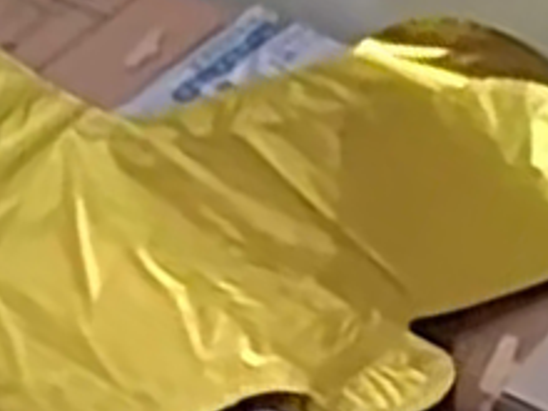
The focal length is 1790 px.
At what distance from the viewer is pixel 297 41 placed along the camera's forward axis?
28.42 inches

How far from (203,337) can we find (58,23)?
214 mm

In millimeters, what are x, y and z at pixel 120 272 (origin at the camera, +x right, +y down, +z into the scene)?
(-51, 22, 594)

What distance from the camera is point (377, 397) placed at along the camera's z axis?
0.542 meters

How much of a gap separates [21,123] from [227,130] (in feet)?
0.255

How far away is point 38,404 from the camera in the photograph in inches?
21.85

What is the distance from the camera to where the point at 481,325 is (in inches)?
23.14

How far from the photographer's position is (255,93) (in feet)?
2.261

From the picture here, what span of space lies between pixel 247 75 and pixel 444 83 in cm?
7.6

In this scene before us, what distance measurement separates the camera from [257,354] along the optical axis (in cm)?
56.7

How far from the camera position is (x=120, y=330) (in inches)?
22.60

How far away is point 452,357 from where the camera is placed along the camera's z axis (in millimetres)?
567

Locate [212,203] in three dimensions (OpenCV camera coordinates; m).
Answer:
(-0.021, -0.001, 0.628)

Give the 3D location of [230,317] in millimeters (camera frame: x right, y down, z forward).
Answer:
(-14, 36, 578)

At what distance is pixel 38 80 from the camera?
691 millimetres

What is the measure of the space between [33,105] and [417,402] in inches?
8.55
